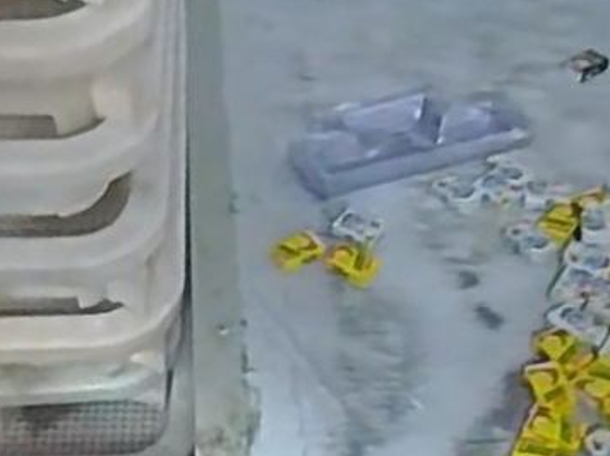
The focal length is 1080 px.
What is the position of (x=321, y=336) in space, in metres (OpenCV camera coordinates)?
(0.008, 0.056, 0.555)

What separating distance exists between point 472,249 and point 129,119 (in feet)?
0.717

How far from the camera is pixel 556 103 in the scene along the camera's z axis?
2.297 ft

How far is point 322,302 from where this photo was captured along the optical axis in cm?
57.1

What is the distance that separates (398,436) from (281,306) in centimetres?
9.8

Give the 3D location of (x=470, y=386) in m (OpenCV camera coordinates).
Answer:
(0.080, 0.077, 0.529)

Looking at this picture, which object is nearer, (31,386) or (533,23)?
(31,386)

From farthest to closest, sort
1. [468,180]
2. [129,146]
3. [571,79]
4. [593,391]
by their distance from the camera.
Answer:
[571,79]
[468,180]
[593,391]
[129,146]

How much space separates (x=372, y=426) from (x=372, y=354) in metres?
0.047

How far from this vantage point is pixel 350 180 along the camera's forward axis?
0.631 metres

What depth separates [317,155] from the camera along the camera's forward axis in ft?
2.105

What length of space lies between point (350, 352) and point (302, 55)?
10.68 inches

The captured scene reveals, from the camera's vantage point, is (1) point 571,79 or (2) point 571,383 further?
(1) point 571,79

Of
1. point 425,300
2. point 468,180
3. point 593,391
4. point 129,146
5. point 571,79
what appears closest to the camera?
point 129,146

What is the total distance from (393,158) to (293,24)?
17.9 centimetres

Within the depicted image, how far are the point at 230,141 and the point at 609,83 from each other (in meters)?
0.249

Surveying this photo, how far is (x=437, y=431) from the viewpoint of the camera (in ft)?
1.671

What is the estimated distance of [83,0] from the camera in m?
0.430

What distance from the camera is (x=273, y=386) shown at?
52.8cm

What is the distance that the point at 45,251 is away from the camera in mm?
503

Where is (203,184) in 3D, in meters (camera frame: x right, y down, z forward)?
(-0.060, -0.026, 0.641)

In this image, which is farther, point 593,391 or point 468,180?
point 468,180

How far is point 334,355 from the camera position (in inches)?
21.55
